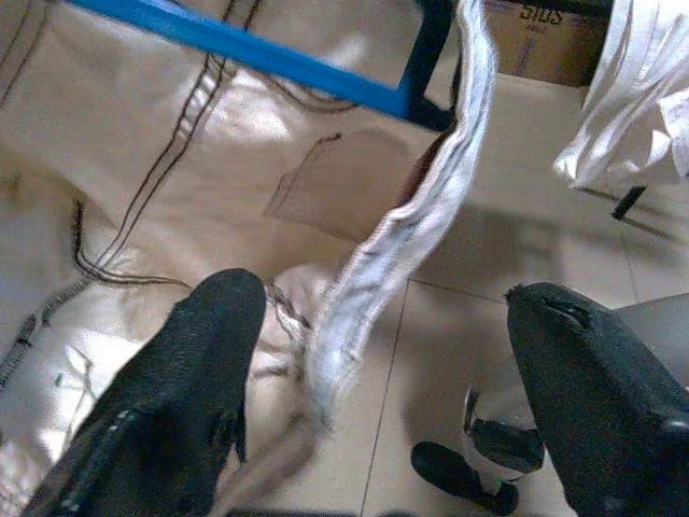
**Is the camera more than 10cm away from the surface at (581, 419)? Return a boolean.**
false

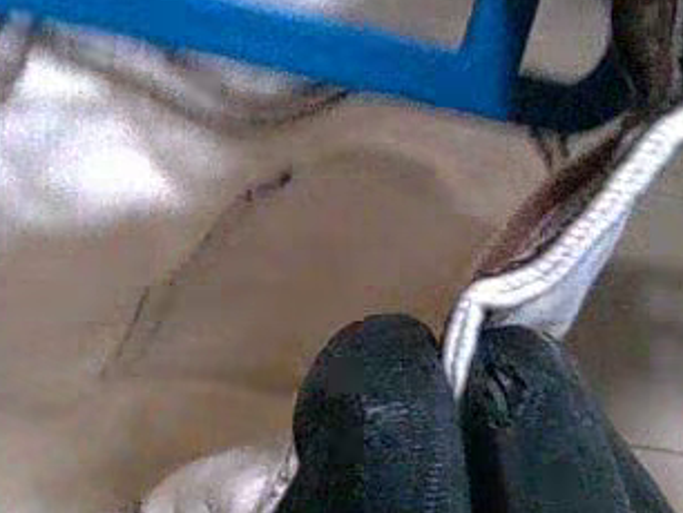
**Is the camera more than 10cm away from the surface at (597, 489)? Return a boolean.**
false

